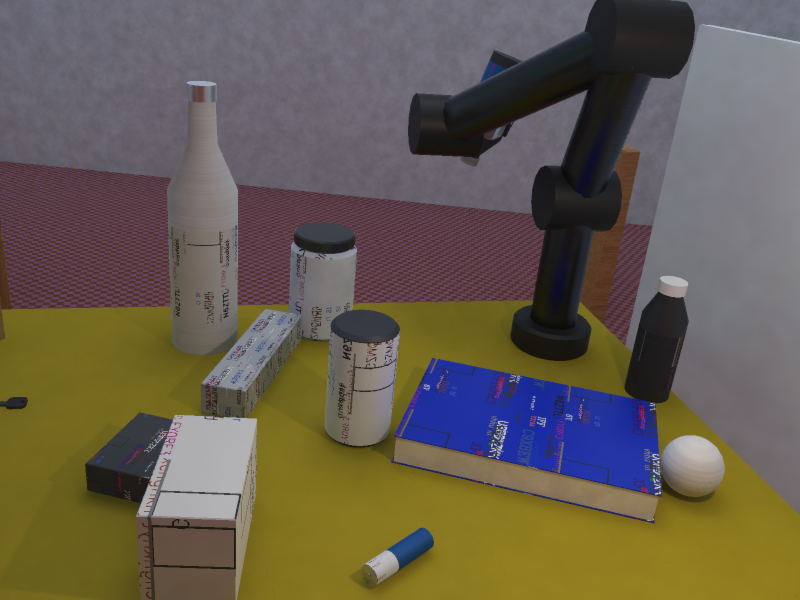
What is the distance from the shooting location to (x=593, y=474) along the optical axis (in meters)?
0.714

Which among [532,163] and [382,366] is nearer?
[382,366]

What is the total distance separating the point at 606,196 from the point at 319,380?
389mm

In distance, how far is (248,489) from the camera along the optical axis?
621 mm

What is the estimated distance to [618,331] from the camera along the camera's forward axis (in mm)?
2917

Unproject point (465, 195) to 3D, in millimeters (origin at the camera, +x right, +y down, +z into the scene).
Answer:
(344, -548, 4143)

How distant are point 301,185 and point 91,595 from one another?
3691 millimetres

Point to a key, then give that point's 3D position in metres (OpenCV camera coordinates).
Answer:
(15,403), at (-0.381, 0.103, 0.784)

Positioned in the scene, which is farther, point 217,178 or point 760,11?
point 760,11

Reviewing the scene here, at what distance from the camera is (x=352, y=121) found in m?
4.013

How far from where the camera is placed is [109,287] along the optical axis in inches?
113.05

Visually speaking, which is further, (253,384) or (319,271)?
(319,271)

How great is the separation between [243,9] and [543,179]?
3.286m

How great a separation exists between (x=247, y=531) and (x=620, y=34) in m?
0.564

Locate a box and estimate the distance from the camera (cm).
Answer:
(251, 365), 83.0 cm

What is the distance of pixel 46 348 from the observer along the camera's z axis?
2.932 ft

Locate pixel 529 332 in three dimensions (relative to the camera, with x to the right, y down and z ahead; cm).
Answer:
(16.0, 4.0, 97.3)

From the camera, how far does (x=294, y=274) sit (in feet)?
3.095

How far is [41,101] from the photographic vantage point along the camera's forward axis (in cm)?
404.4
